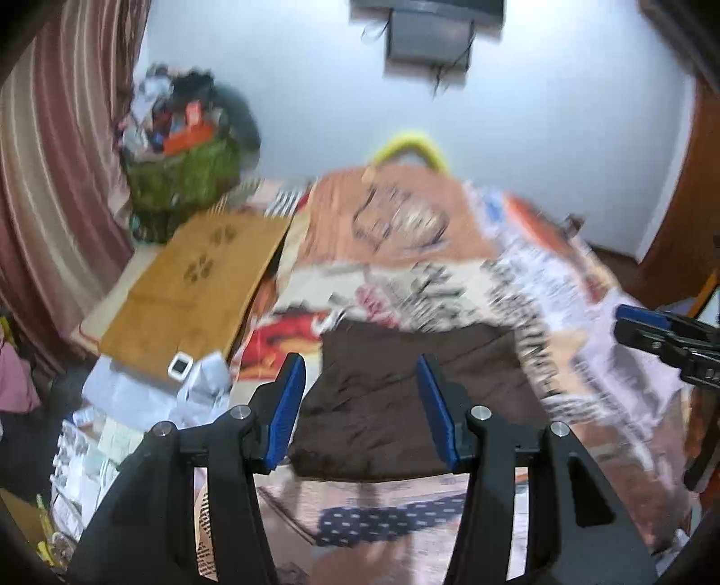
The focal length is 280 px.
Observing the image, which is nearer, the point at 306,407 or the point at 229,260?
the point at 306,407

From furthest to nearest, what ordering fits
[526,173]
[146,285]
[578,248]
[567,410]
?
[526,173] > [578,248] > [146,285] > [567,410]

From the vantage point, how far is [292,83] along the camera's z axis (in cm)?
110.4

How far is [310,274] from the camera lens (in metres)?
0.49

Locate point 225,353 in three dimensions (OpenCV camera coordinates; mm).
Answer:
(-225, 105, 410)

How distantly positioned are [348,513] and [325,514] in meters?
0.02

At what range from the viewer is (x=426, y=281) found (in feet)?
1.57

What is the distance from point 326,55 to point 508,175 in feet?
3.89

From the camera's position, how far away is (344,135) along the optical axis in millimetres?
1301

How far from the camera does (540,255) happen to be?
0.47 meters

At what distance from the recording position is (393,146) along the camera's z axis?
1308 millimetres

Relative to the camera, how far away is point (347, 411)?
24.6cm

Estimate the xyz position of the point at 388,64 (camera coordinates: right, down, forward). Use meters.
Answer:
(0.134, -1.103, 1.006)

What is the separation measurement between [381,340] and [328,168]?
1.36 meters

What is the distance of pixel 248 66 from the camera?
101.7cm

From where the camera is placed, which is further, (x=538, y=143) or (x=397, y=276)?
(x=538, y=143)

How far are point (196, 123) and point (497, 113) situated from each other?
1516mm

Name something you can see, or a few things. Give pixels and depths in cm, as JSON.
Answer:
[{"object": "bed", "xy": [562, 288], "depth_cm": 39.7}, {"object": "brown cloth", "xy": [405, 405], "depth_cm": 25.2}]
